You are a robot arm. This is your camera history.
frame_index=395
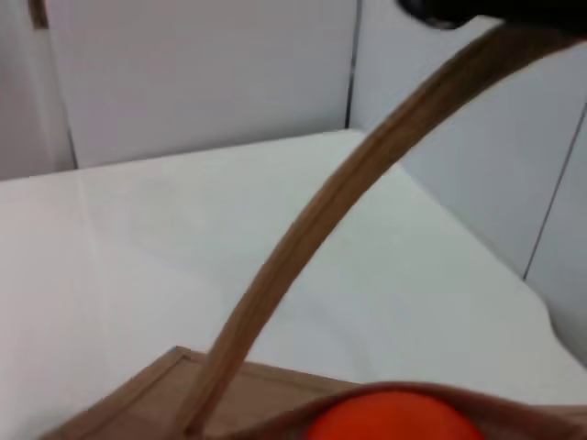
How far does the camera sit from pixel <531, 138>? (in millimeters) about 508 millimeters
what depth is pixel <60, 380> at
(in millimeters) about 437 millimeters
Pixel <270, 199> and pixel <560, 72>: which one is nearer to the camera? pixel <560, 72>
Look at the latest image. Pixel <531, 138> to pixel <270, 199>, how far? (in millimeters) about 296 millimeters
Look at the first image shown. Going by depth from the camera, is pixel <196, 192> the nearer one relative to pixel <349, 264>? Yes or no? no
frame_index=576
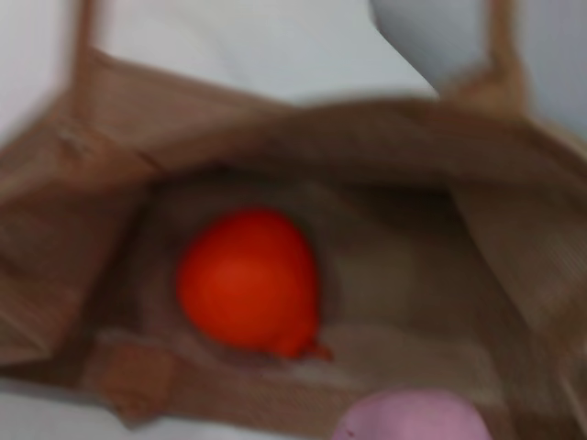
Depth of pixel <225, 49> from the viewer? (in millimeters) about 482 millimeters
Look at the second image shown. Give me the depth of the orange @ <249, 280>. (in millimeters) about 318 millimeters
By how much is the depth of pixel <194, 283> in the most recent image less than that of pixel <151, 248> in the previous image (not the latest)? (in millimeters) 257 millimeters
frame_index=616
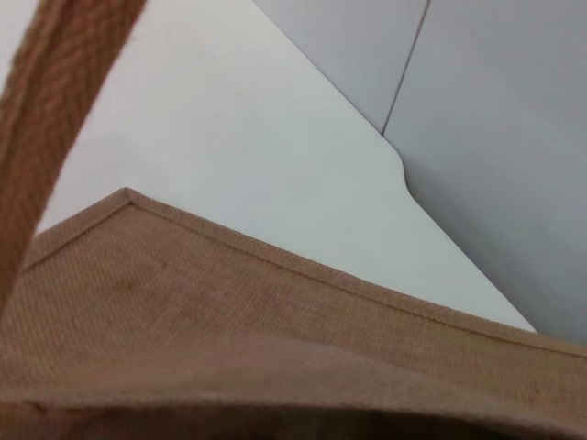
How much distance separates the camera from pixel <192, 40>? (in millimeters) about 579 millimeters
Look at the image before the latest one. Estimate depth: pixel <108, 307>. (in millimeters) about 339 millimeters
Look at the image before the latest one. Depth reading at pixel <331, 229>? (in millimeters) about 386 millimeters
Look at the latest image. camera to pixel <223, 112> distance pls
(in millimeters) about 501 millimeters
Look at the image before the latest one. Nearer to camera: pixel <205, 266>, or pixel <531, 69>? pixel <205, 266>
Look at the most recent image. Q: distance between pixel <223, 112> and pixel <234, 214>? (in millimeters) about 130 millimeters
